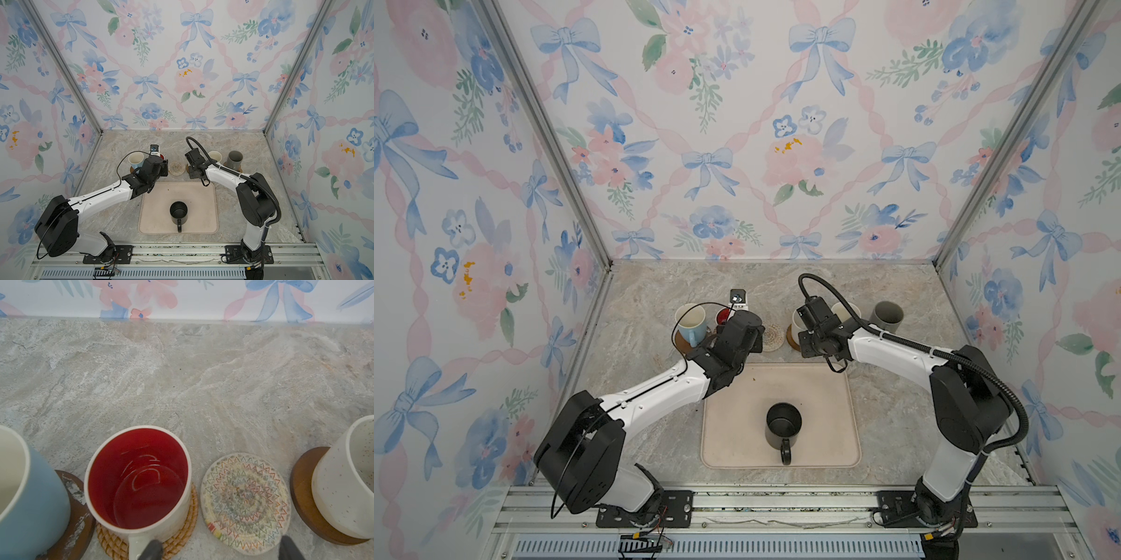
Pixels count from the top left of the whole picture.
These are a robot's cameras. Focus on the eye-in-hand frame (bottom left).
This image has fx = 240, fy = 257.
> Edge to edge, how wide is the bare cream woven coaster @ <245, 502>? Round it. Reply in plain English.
It measures about 10 centimeters.
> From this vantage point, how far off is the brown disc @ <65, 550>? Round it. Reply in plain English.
Looks like 23 centimeters.
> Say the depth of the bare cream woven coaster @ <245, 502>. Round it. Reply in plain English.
Depth: 27 centimeters.
